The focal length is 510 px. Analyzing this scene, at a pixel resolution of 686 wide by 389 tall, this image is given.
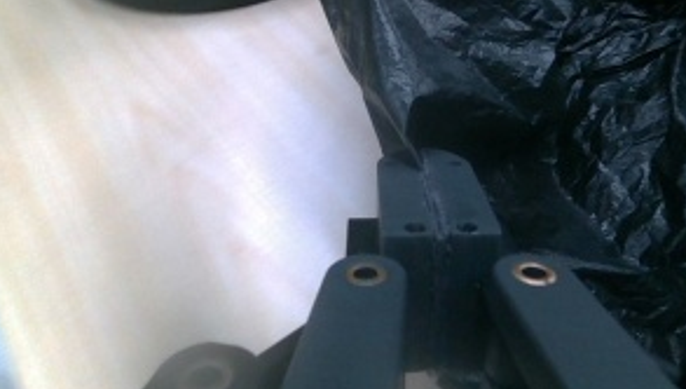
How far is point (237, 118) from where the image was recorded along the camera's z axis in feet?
0.734

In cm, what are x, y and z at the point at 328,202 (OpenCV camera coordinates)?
(-0.5, 0.3, 19.5)

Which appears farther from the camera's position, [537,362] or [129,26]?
[129,26]

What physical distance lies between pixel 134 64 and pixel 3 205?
0.279 feet

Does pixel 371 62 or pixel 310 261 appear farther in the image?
pixel 310 261

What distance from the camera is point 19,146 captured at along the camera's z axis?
0.227 m

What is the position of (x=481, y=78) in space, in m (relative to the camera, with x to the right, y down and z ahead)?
(0.031, -0.026, 0.113)

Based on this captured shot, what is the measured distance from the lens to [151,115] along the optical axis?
0.229m

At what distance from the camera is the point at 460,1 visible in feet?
0.387

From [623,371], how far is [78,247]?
189 mm

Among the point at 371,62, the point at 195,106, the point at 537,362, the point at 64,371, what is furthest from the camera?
the point at 195,106

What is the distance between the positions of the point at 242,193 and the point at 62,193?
74 millimetres

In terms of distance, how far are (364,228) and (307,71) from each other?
15.7cm

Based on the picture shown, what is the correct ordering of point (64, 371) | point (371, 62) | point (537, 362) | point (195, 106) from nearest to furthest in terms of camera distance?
point (537, 362)
point (371, 62)
point (64, 371)
point (195, 106)

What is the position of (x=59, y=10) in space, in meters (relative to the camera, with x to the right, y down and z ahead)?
(-0.155, -0.101, 0.280)

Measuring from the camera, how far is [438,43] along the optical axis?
4.40 inches

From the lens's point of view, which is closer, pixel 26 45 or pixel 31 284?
pixel 31 284

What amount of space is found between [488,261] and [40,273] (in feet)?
0.567

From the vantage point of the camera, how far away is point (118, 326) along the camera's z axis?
0.579 ft

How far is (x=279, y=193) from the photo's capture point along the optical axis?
20.0 cm

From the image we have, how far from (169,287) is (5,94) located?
5.63 inches

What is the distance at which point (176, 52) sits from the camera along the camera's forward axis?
251 mm

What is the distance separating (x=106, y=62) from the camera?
0.253 meters
